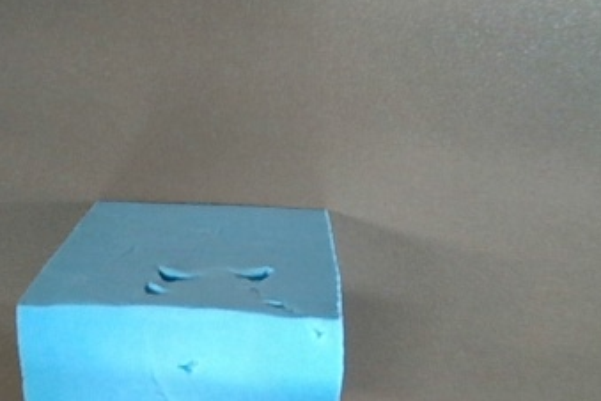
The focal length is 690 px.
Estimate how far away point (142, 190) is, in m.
0.18
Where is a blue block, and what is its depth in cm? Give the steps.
Position in the image: (179, 384)
Opposite edges: (22, 383), (339, 396)
Apparent span = sqrt((339 - 22)**2 + (396 - 383)**2) = 317 px
Physical span ~ 5.9 cm
Depth = focal length * physical span / apparent span = 690 * 5.9 / 317 = 12.8 cm
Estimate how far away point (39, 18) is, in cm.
16.7
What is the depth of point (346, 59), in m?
0.17
